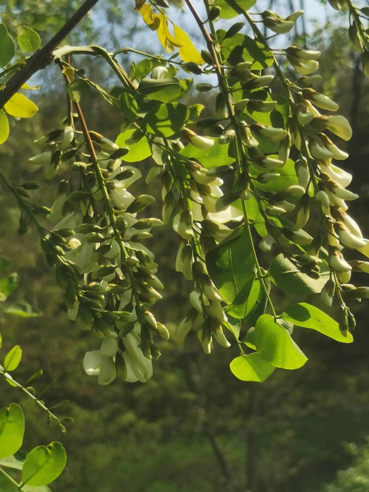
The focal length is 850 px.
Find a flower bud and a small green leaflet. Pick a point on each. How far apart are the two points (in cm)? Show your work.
Flower bud: pixel (320, 100), depth ≈ 36.5 cm
Small green leaflet: pixel (233, 271), depth ≈ 36.6 cm
Gap across the image ≈ 8.3 cm
Depth gap = 36.6 − 36.5 = 0.1 cm
Total distance = √(gap across the image² + depth gap²) = √(8.3² + 0.1²) = 8.3 cm
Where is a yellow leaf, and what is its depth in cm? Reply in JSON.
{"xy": [187, 47], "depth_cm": 39.7}
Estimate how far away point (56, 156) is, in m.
0.391
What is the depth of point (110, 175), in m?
0.384
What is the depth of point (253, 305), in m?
0.378
